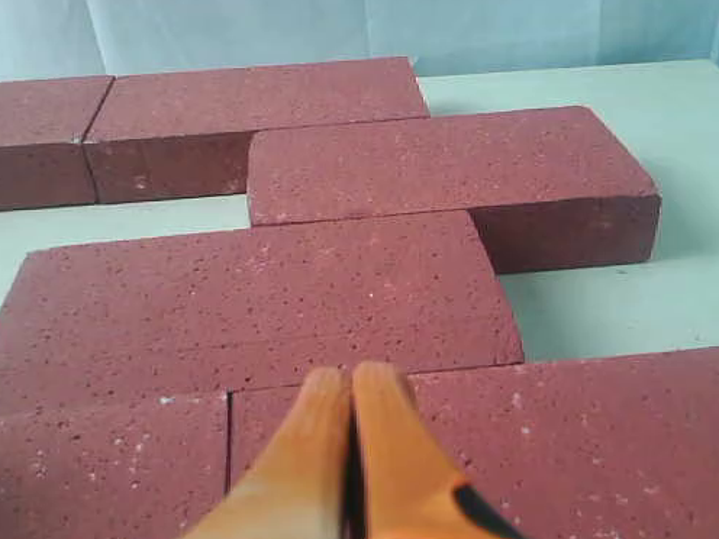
How far is the laid brick at (555, 194) displaced sideways from the gripper fingers? Use a full sentence.
The side-to-side move that centers the gripper on the laid brick at (555, 194) is 11.5 centimeters to the right.

How far forward is the laid brick at (555, 194), measured from the fingertips along where the gripper points? Use a full sentence.
Along where the gripper points, the separation between its tips and the laid brick at (555, 194) is 28.4 centimeters.

What left-right shift would put the TCP in line with the front-row brick at (237, 309)? Use a full sentence.
Centering the tool tip on the front-row brick at (237, 309) calls for a sideways translation of 5.4 centimeters to the left.

What's the along-axis gap between the gripper tips and the front-row brick at (237, 309)? Use a full sentence.
Depth-wise, along the approach, the front-row brick at (237, 309) lies in front of the fingers by 20.0 centimeters.

